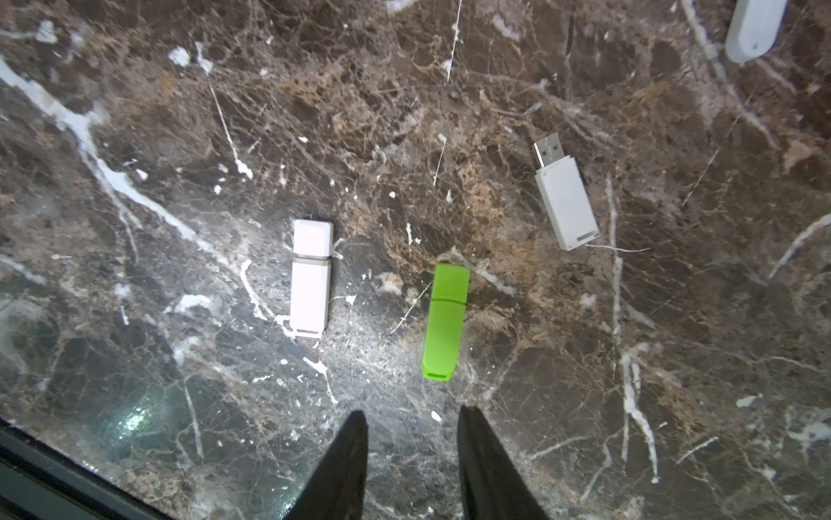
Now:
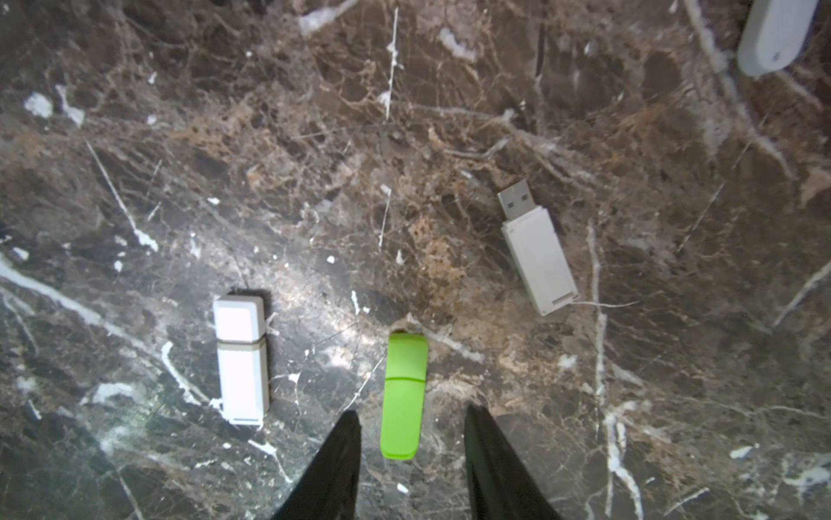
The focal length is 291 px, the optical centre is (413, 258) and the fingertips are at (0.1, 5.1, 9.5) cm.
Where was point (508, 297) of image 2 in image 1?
[538, 237]
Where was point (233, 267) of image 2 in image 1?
[312, 196]
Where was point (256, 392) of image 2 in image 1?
[320, 305]
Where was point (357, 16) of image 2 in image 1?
[431, 2]
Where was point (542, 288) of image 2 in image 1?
[567, 226]
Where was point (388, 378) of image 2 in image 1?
[434, 299]
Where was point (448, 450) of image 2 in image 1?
[479, 379]
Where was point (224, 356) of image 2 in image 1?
[298, 270]
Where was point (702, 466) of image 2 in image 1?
[710, 413]
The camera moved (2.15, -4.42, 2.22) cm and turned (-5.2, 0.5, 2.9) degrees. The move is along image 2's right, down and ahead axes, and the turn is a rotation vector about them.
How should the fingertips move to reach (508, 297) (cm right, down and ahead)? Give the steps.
Same point in image 1: (538, 237)
Lens distortion: small
Corrected for the turn = (538, 237) rotated by (5.2, -0.5, -2.9) degrees = (535, 204)
Disparity in y = 204 - 297 = -93 px
Pixels from centre = 204 - 258 = -54 px
Depth = (focal length × move down - pixels from centre × move ahead) / disparity = (291 × (-4.42) - (-54) × 2.22) / (-93) = (-1286.22 - (-119.88)) / (-93) = -1166.34 / (-93) = 12.5 cm
Right of the camera = (x - centre x) × depth / focal length = (508 - 413) × 12.5 / 291 = 4.1 cm
Down from the camera = (y - centre y) × depth / focal length = (297 - 258) × 12.5 / 291 = 1.7 cm
Offset = (right, down, depth) - fingertips = (4.1, 1.7, 12.5) - (0.1, 5.1, 9.5) = (4.0, -3.4, 3.0) cm
Between the fingers? no
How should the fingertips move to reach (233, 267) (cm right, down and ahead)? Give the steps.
Same point in image 1: (312, 196)
Lens distortion: small
Corrected for the turn = (312, 196) rotated by (5.2, -0.5, -2.9) degrees = (303, 173)
Disparity in y = 173 - 267 = -94 px
Pixels from centre = 173 - 258 = -85 px
Depth = (focal length × move down - pixels from centre × move ahead) / disparity = (291 × (-4.42) - (-85) × 2.22) / (-94) = (-1286.22 - (-188.7)) / (-94) = -1097.52 / (-94) = 11.7 cm
Right of the camera = (x - centre x) × depth / focal length = (233 - 413) × 11.7 / 291 = -7.2 cm
Down from the camera = (y - centre y) × depth / focal length = (267 - 258) × 11.7 / 291 = 0.4 cm
Offset = (right, down, depth) - fingertips = (-7.2, 0.4, 11.7) - (0.1, 5.1, 9.5) = (-7.3, -4.7, 2.2) cm
Between the fingers? no
